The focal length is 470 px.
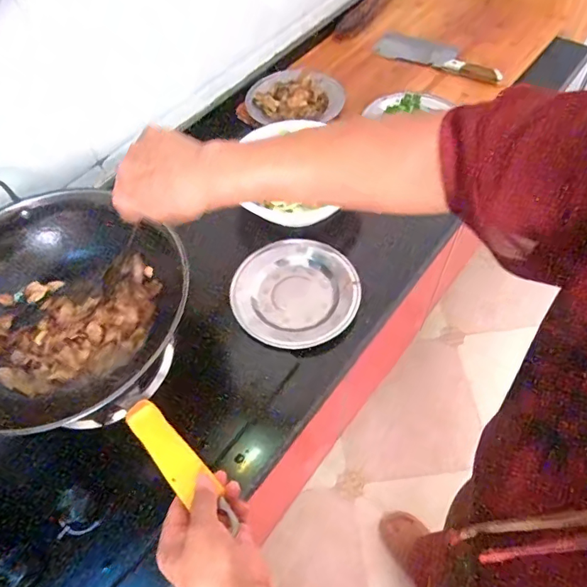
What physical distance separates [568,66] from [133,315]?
4.166 feet

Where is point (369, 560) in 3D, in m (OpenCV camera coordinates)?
(0.211, 0.736, 1.292)

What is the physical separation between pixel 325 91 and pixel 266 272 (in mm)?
520

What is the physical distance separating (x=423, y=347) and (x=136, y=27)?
1.619m

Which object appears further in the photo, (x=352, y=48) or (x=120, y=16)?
(x=120, y=16)

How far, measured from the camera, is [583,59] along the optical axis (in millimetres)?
1194

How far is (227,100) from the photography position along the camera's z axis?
1.070m

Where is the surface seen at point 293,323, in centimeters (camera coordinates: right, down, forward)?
(0.1, 4.9, 75.8)

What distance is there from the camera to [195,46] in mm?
1898

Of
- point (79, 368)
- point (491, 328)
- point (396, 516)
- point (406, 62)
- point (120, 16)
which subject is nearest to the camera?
point (79, 368)

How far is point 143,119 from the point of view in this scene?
79.98 inches

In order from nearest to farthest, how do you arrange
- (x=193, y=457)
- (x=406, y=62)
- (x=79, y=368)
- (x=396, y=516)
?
(x=193, y=457), (x=79, y=368), (x=406, y=62), (x=396, y=516)

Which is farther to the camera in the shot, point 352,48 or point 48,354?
point 352,48

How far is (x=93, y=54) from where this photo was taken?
1829 millimetres

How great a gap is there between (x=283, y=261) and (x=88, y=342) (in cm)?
33.3

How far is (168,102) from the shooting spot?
205.8cm

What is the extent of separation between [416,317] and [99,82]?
156.1 centimetres

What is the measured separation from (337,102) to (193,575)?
963 mm

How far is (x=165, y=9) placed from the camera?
5.788ft

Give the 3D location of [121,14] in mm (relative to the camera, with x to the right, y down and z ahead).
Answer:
(-645, -1048, 1757)

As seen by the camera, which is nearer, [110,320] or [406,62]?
[110,320]

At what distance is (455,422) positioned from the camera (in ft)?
5.145

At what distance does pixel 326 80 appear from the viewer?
3.548 ft
